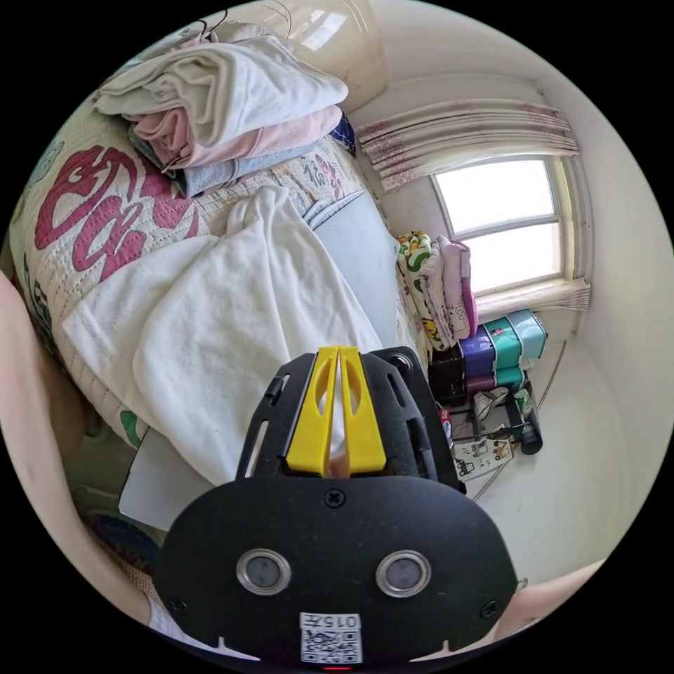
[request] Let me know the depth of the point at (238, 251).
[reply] around 163 millimeters
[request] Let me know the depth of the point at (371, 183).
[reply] around 1411 millimeters
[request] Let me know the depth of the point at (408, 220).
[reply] around 1609 millimeters
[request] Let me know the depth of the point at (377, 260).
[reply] around 740 millimeters
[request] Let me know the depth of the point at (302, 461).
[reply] around 60 millimeters
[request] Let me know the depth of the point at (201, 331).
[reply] around 135 millimeters
